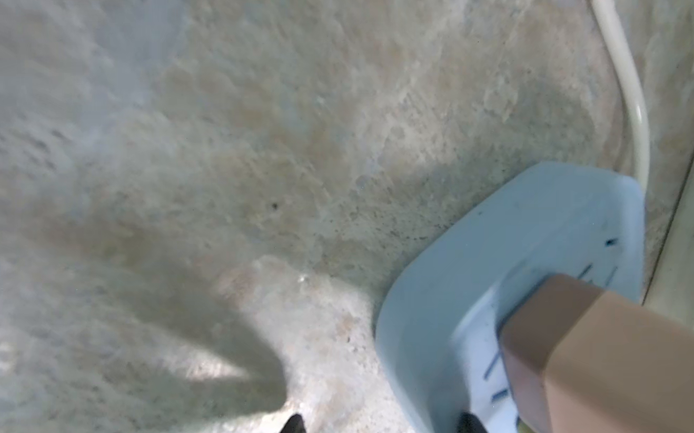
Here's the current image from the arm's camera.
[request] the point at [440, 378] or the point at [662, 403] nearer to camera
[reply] the point at [662, 403]
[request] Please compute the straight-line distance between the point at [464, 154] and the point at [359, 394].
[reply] 78 mm
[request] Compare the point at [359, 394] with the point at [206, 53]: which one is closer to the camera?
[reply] the point at [206, 53]
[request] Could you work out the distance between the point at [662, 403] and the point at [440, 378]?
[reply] 44 mm
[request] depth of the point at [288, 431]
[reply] 83 mm
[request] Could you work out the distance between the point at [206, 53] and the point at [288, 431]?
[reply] 78 mm
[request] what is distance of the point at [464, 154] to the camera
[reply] 104 mm
